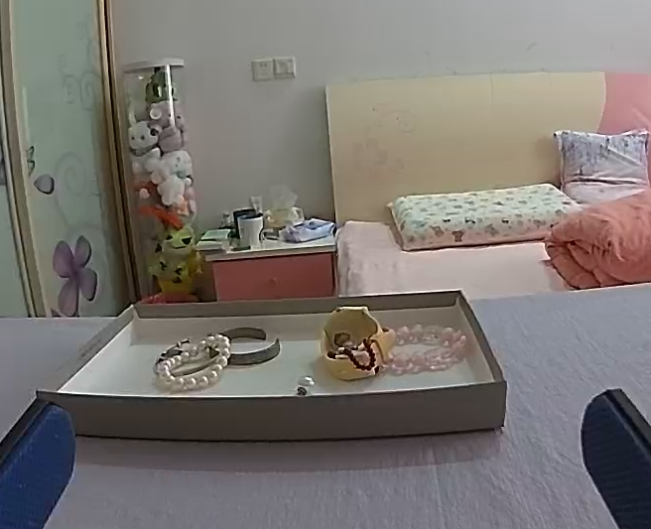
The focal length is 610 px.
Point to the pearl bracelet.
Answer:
(195, 361)

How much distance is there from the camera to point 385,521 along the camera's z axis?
1.007 feet

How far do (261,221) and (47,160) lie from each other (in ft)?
2.792

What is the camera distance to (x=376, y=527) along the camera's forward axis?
11.98 inches

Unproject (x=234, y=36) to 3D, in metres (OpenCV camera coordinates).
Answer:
(-0.374, -0.930, 2.372)

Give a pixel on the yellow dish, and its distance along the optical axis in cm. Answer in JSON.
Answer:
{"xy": [356, 356], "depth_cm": 46.8}

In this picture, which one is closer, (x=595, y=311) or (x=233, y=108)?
(x=595, y=311)

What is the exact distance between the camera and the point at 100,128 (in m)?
2.310

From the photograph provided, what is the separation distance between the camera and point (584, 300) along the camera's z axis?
612 millimetres

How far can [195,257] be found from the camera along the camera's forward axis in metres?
2.349

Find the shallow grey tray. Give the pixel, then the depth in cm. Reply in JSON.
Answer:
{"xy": [272, 421], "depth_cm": 39.1}

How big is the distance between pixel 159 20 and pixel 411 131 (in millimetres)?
1147

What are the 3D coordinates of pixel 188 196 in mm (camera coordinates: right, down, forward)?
(-540, -266, 2363)

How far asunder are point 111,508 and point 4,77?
1600 millimetres

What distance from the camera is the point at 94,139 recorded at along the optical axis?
2.231 meters

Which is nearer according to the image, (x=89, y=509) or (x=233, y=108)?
(x=89, y=509)

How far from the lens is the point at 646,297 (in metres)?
0.596

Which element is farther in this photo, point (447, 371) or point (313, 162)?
point (313, 162)

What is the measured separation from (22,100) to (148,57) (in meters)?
0.848

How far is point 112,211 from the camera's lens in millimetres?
2409

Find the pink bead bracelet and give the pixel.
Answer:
(431, 346)
